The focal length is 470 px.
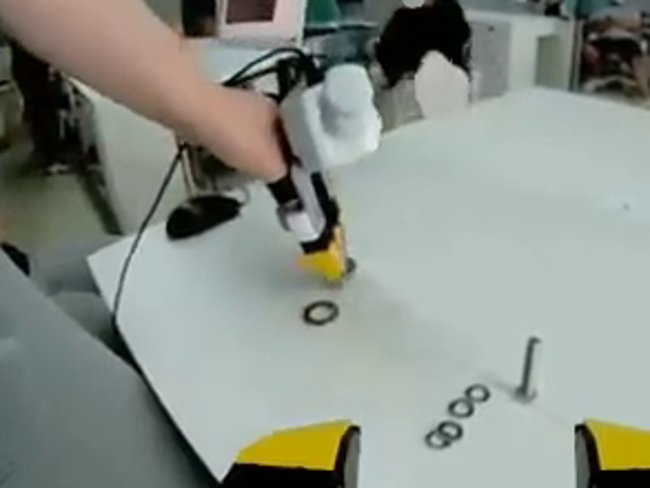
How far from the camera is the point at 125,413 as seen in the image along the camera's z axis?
1.113 feet

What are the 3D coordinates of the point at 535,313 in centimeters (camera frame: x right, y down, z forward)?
(19.2, 6.7, 40.1)

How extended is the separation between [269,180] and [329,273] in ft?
0.36

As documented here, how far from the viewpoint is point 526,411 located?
0.31 m

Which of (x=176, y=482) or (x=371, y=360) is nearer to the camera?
(x=176, y=482)

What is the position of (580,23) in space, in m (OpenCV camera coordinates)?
(2.082, -1.914, 3.259)

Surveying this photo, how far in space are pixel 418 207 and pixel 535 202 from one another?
0.16m

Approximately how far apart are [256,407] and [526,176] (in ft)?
1.74

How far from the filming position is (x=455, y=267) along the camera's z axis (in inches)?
19.11

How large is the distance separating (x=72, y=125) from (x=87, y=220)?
1596 mm

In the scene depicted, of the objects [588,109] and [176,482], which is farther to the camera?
[588,109]

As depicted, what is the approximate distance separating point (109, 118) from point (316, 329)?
5.712 ft

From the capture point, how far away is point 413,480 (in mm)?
282

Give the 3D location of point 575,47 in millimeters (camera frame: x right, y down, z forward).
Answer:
(2054, -1694, 3329)

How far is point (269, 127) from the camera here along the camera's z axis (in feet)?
1.19

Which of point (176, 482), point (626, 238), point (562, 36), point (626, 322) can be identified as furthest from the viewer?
point (562, 36)

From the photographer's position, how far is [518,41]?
3136 mm

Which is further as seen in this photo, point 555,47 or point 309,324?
point 555,47

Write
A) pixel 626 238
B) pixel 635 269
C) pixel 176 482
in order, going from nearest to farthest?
1. pixel 176 482
2. pixel 635 269
3. pixel 626 238

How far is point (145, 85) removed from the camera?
30.3 cm

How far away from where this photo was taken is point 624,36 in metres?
3.46

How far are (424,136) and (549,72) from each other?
3.33 metres

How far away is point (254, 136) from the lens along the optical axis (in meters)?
0.35
